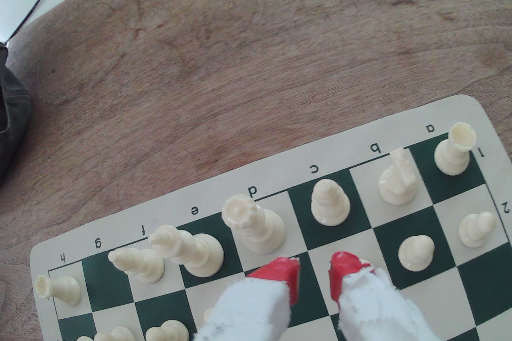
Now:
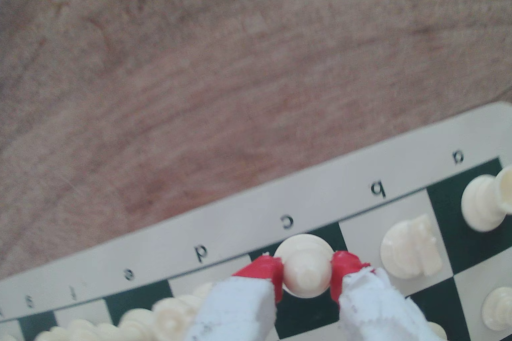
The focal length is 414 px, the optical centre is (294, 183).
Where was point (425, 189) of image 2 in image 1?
[408, 148]
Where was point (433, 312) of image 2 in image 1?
[420, 231]
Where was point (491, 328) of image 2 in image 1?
[468, 245]
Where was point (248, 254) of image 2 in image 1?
[287, 190]
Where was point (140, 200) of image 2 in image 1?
[208, 159]
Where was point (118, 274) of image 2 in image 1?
[185, 211]
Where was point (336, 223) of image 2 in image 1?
[347, 169]
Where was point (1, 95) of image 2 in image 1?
[83, 93]
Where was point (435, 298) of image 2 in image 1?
[420, 221]
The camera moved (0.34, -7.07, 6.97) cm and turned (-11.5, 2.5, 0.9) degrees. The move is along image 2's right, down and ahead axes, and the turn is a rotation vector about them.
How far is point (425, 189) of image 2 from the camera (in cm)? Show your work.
In image 1: (408, 148)
Lens distortion: too large to triangulate
Estimated depth ≈ 16.0 cm
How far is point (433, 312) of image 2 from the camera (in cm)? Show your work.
In image 1: (420, 231)
Lens distortion: too large to triangulate
Estimated depth ≈ 15.2 cm
